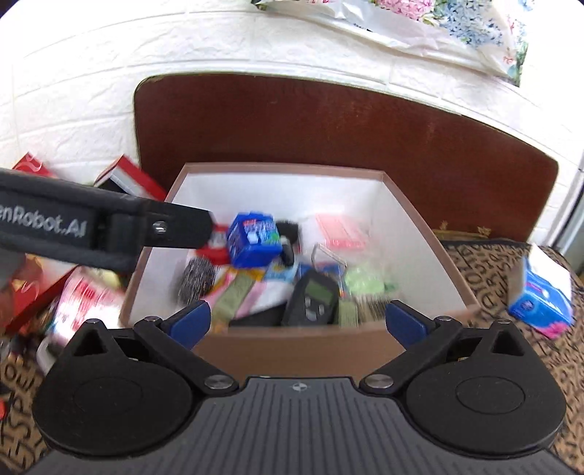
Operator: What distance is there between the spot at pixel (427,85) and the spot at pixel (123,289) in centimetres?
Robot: roughly 47.8 centimetres
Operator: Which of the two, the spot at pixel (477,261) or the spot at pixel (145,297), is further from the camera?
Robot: The spot at pixel (477,261) is further.
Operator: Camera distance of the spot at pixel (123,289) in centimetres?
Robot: It's roughly 20.8 centimetres from the lens.
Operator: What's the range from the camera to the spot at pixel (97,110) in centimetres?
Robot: I'd estimate 30.7 centimetres.
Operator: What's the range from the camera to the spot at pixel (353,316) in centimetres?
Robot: Estimated at 27.6 centimetres.
